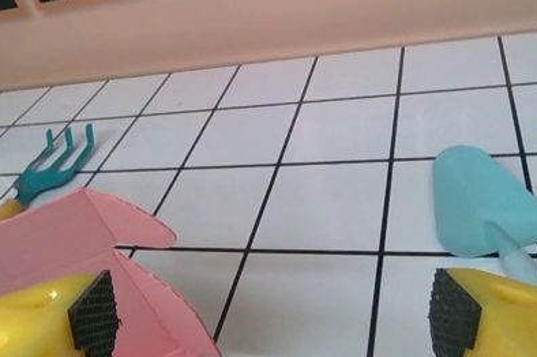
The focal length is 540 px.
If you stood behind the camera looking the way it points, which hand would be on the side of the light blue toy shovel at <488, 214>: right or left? right
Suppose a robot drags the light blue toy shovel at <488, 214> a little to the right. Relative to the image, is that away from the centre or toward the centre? away from the centre
